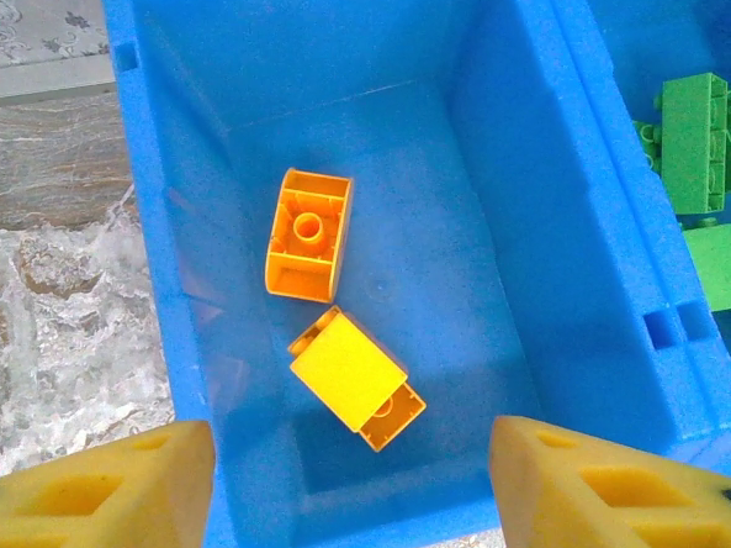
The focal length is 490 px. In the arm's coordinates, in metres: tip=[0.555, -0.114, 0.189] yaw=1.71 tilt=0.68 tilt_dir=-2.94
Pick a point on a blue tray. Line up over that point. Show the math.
Blue tray: pixel (502, 268)
Going straight down, the gripper lands at: (362, 411)
Gap right in the picture: about 0.072 m
Gap up in the picture: about 0.068 m
Picture right, in the arm's axes = (cos(yaw), sin(yaw)) = (cos(1.71), sin(1.71)) = (-0.139, 0.990)
Picture up, in the arm's axes = (-sin(yaw), cos(yaw)) = (-0.990, -0.139)
Move = gap right * picture right + gap up * picture up = 0.072 * (-0.139, 0.990) + 0.068 * (-0.990, -0.139) = (-0.077, 0.062) m
Goal = tip + move = (0.555, -0.114) + (-0.077, 0.062) = (0.478, -0.052) m
Distance to move = sqrt((-0.077)^2 + 0.062^2) = 0.099 m
Lined up before moving (within 0.02 m)? 0.099 >= 0.02, so no
